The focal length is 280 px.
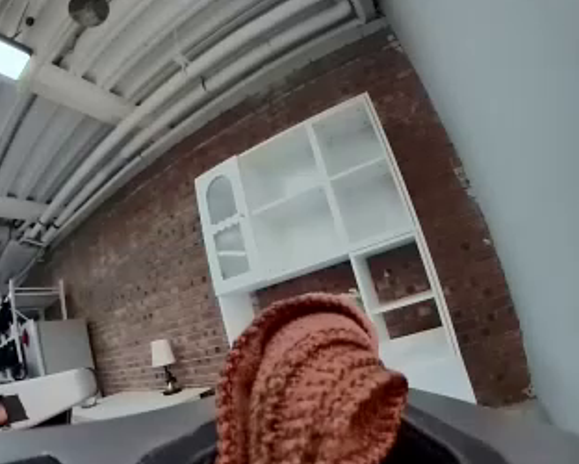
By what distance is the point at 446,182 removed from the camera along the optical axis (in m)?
1.24

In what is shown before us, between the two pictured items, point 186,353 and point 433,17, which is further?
point 186,353

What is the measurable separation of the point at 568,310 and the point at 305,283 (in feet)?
3.97

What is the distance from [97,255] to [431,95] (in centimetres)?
319.9

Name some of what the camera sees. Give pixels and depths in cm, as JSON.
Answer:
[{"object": "rust-red knitted cloth", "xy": [299, 424], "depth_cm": 5.0}]

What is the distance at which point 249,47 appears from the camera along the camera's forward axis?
1.55 metres

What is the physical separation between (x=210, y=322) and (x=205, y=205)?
81.3 cm

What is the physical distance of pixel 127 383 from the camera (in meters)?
2.26

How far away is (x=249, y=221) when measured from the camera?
4.425ft

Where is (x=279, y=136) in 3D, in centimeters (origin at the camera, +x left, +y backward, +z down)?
(5.6, -136.2, -47.3)

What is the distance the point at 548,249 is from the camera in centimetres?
61.0

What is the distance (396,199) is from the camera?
1282 millimetres

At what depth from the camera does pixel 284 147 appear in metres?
1.44

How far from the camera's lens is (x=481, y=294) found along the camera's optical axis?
3.605ft

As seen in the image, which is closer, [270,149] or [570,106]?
[570,106]

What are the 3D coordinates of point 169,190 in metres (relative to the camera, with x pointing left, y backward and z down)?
(0.954, -2.182, -0.333)

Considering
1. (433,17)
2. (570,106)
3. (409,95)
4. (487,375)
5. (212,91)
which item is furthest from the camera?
(212,91)

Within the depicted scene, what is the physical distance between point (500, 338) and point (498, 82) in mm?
1093
